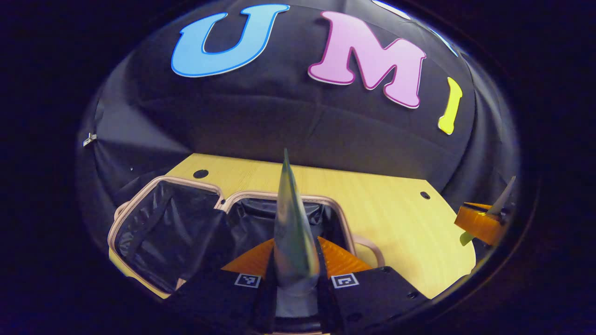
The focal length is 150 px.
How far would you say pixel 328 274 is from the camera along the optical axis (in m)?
0.068

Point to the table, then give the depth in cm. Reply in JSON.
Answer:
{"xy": [400, 219], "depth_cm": 35.5}

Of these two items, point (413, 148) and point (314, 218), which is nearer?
point (314, 218)

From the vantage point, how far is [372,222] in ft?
1.134

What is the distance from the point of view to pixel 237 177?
0.443 meters

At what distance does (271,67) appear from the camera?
0.910 feet

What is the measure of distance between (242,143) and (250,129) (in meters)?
0.071

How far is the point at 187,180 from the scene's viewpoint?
0.291 m

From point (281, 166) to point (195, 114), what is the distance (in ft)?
1.169

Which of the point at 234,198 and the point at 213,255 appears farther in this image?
the point at 234,198

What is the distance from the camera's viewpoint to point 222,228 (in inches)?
8.61

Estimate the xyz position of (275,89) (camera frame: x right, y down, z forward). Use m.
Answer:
(-0.055, -0.233, 0.323)

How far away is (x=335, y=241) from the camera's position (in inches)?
9.56

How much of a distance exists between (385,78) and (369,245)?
0.495 metres

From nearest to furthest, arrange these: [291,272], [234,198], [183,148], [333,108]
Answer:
[291,272]
[234,198]
[333,108]
[183,148]

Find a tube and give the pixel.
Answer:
(291, 233)

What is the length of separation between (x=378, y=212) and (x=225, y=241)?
1.326 ft

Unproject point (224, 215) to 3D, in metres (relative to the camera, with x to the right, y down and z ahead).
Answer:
(-0.132, 0.093, 0.237)

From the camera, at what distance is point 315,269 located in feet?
0.230

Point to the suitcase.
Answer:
(139, 205)
